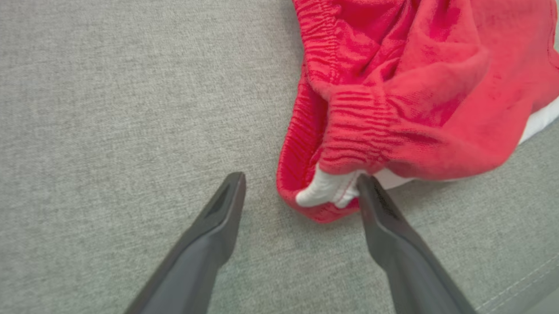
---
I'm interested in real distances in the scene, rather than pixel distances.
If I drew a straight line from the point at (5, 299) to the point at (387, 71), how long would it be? 0.185 meters
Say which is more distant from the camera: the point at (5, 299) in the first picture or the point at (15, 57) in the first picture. The point at (15, 57) in the first picture
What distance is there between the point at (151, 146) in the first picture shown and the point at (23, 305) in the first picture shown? 0.073 meters
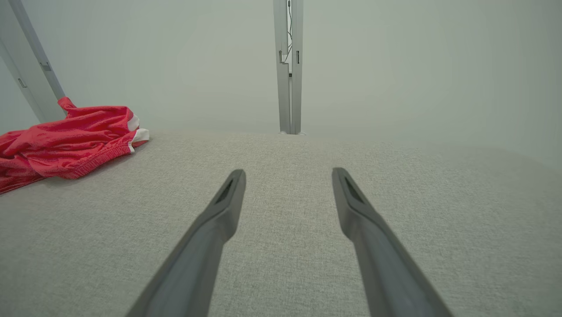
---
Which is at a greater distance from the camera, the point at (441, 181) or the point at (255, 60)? The point at (255, 60)
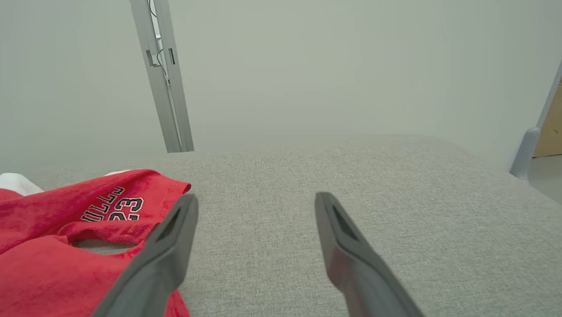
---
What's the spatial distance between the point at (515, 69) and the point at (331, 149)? 0.657 meters
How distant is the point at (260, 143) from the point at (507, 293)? 0.632 meters
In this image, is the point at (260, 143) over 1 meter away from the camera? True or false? False
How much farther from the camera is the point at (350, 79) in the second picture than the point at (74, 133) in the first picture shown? 0.521 meters
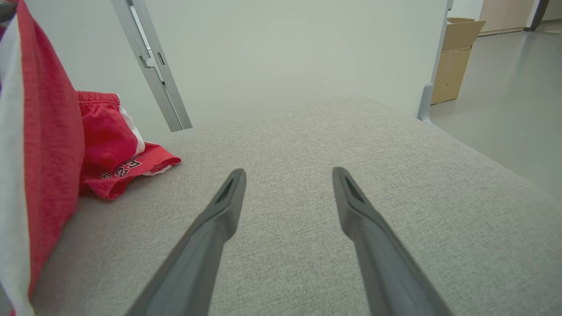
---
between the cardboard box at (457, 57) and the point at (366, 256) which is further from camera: The cardboard box at (457, 57)
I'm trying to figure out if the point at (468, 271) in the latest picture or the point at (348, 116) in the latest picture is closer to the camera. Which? The point at (468, 271) in the latest picture
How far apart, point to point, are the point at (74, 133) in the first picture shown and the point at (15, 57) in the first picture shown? 0.064 meters
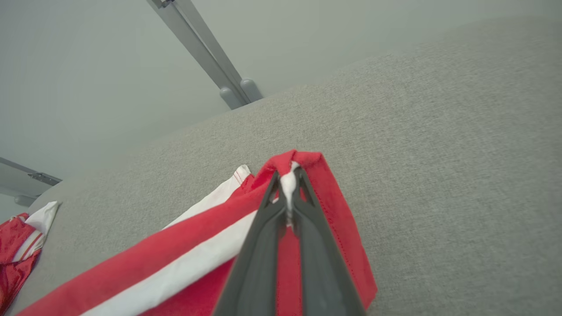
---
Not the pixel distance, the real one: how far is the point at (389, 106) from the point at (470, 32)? 0.158 meters
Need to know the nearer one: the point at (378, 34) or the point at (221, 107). The point at (378, 34)
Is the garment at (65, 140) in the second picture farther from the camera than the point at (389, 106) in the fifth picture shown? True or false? True
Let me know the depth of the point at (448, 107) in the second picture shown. 0.630 meters
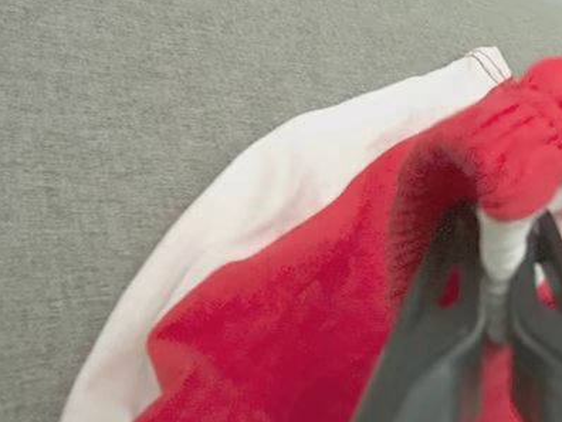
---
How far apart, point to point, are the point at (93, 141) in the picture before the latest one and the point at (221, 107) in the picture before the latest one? 0.513 meters
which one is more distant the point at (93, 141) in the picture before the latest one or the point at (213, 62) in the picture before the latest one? The point at (93, 141) in the picture before the latest one
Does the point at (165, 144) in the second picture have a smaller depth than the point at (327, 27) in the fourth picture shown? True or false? True
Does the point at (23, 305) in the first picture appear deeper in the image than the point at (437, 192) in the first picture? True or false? False
